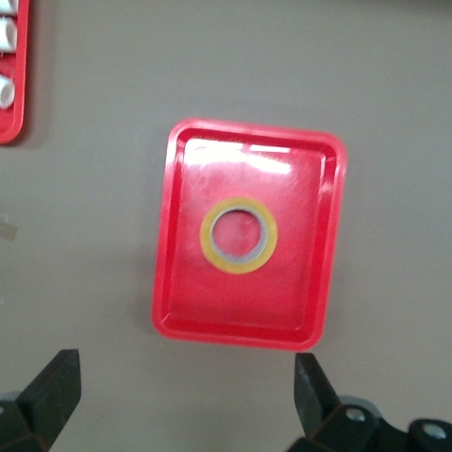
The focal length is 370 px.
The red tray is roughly 266 mm across.
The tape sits 574 mm from the camera.
